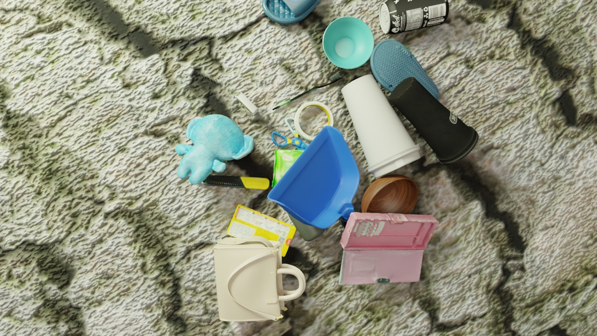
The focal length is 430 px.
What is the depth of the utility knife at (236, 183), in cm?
102.3
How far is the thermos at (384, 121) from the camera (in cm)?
99.7
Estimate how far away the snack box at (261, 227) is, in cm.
102.7
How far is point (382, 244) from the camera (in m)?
0.977
